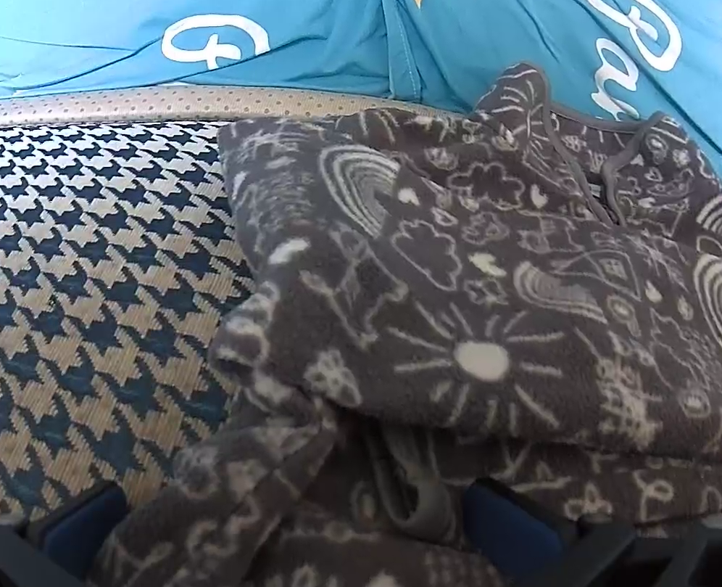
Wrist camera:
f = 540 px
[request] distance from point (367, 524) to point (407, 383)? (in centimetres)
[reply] 3.8 cm or so.
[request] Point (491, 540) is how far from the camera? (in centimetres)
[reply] Looks like 11.9 cm.
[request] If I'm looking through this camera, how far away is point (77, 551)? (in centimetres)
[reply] 9.6 cm or so.
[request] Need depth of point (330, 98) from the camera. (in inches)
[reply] Looks like 13.3 in.
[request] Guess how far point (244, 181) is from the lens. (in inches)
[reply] Approximately 7.8 in.
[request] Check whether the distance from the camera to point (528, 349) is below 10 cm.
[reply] no
